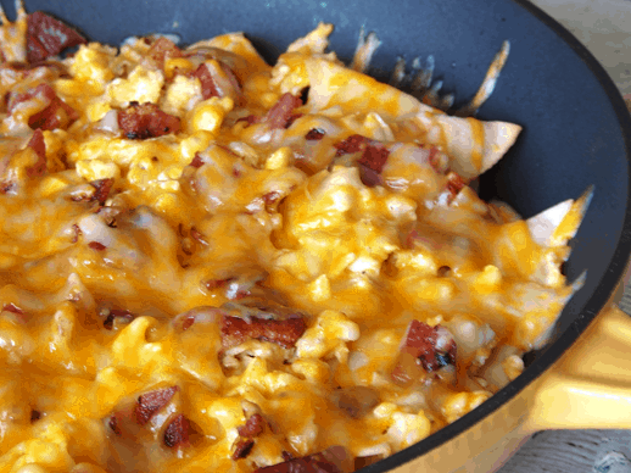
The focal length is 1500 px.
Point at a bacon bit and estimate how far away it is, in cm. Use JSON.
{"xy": [262, 329], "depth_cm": 37.1}
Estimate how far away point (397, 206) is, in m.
0.402
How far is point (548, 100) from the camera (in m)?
0.423
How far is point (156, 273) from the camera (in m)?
0.390
